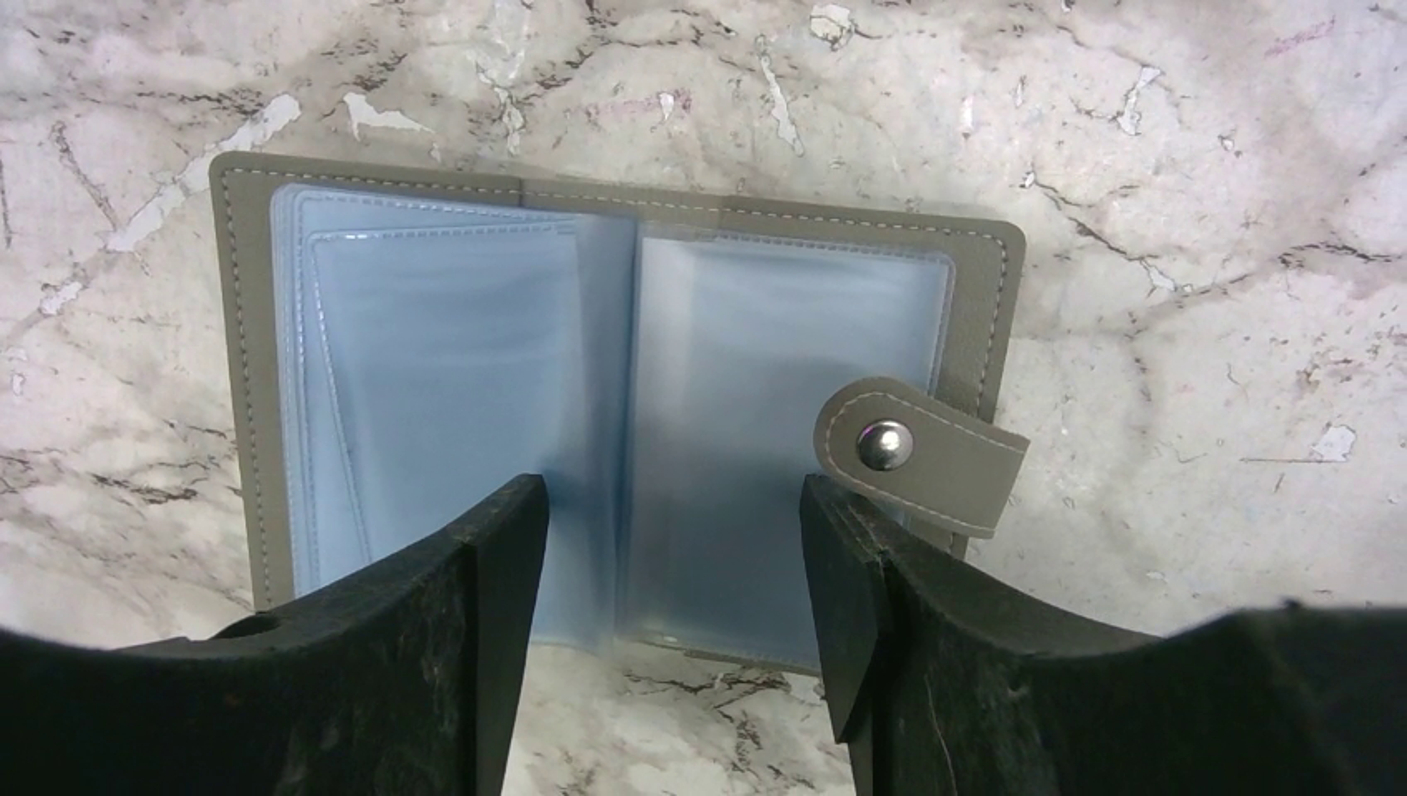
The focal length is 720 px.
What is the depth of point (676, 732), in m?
0.183
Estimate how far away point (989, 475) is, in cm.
14.3
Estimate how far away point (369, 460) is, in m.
0.169
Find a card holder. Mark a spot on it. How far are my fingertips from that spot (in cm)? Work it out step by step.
Where the fingertips would meet: pixel (676, 491), depth ≈ 14.9 cm
Card holder: pixel (495, 327), depth ≈ 15.6 cm
Forward = object depth − fingertip depth = 15.6 − 14.9 = 0.7 cm
Right of the fingertips ≈ -4.0 cm
Down from the fingertips ≈ -3.5 cm
Straight-line distance = √(forward² + right² + down²) = √(0.7² + (-4.0)² + (-3.5)²) = 5.4 cm
